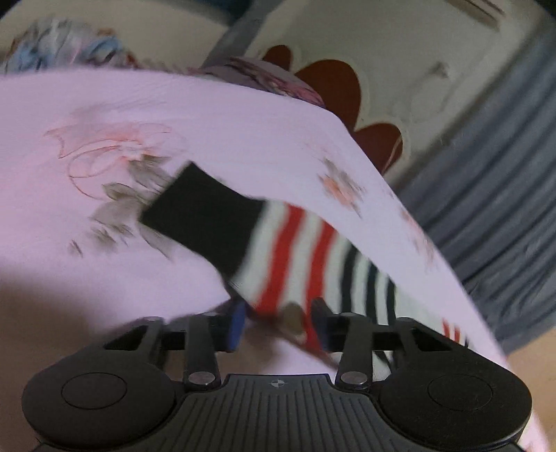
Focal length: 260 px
Question: Estimate the distance between the camera and the curtain near 487,195. No need to be exact.
Answer: Roughly 118 centimetres.

Question: Is the separation between point 272,26 and the camera under 300 centimetres? Return a boolean.
Answer: true

Question: Using depth, how far is the curtain near 487,195 from the bedsheet near 104,250? No need to be exact.
Answer: About 174 centimetres.

Question: Depth-wise, which is further back, point 248,380 or the bedsheet near 104,250?
Answer: The bedsheet near 104,250 sits farther back.

Question: In terms of distance from the camera, does point 324,94 exceed point 158,124? Return a boolean.
Answer: true

Question: Point 204,160 is how far from the camera? No need to be exact.
Answer: Its depth is about 20 centimetres.

Question: In the actual world, point 248,380 is how far from point 204,160? No need to be exact.
Answer: Roughly 18 centimetres.

Question: Depth to point 144,182, please. No need to be exact.
Answer: 14 centimetres or so.

